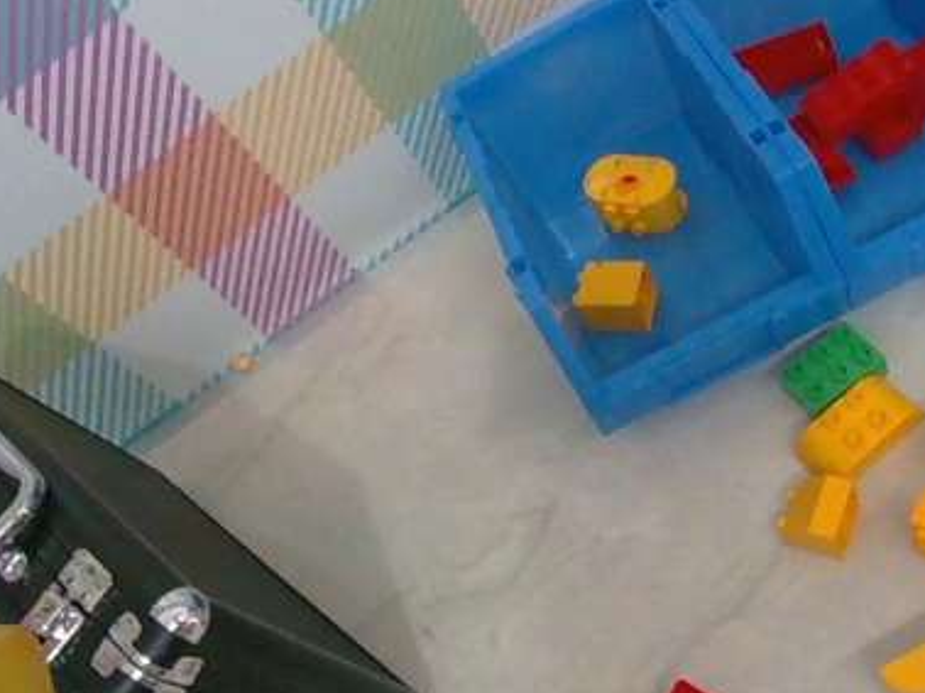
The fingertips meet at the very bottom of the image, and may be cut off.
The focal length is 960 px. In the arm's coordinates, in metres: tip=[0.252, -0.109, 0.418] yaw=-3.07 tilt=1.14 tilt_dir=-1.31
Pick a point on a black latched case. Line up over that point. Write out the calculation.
Black latched case: pixel (121, 581)
Spot straight below the gripper: below the image
Error right in the image ~ -0.244 m
Error up in the image ~ 0.116 m
Image right, in the arm's axes = (cos(yaw), sin(yaw)) = (cos(-3.07), sin(-3.07)) = (-0.997, -0.072)
Image up, in the arm's axes = (-sin(yaw), cos(yaw)) = (0.072, -0.997)
Move = error right * image right + error up * image up = -0.244 * (-0.997, -0.072) + 0.116 * (0.072, -0.997) = (0.252, -0.098) m
New position = tip + move = (0.252, -0.109) + (0.252, -0.098) = (0.504, -0.207) m
Distance to move = sqrt(0.252**2 + (-0.098)**2) = 0.270 m
Lined up before moving (within 0.02 m)? 0.270 >= 0.02, so no
